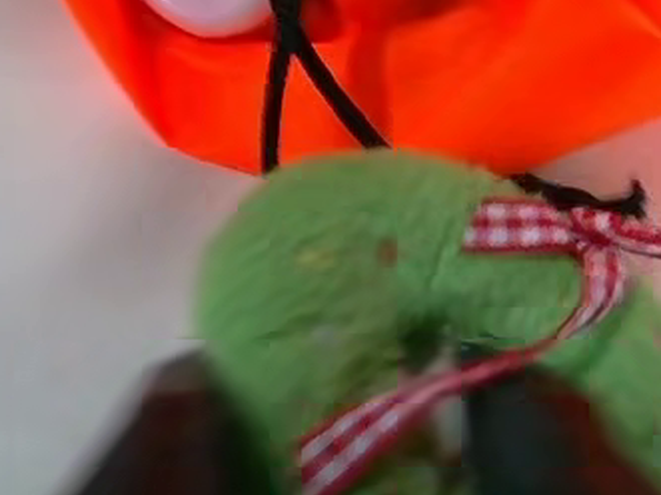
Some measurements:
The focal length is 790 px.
I need to know if the spot at column 544, row 208 is closer than 5 centimetres to the camera.
=> no
Need depth of the fuzzy green round tag at pixel column 400, row 278 from the camera. A rough figure will do. Use a full sentence.
=> In this image, the depth of the fuzzy green round tag at pixel column 400, row 278 is roughly 9 centimetres.
How big is the depth gap between the spot at column 260, row 124 and the spot at column 242, row 416? A rough figure will do. Use a full sentence.
=> Subtracting the depth of the spot at column 242, row 416 from that of the spot at column 260, row 124 gives 4 centimetres.
Need depth of the spot at column 216, row 452 from the camera. A rough figure will do. Use a full sentence.
=> The camera is separated from the spot at column 216, row 452 by 7 centimetres.
Can you tell how far the spot at column 416, row 280 is from the camera? A rough figure will do. Use a full sentence.
=> The distance between the camera and the spot at column 416, row 280 comes out to 9 centimetres.
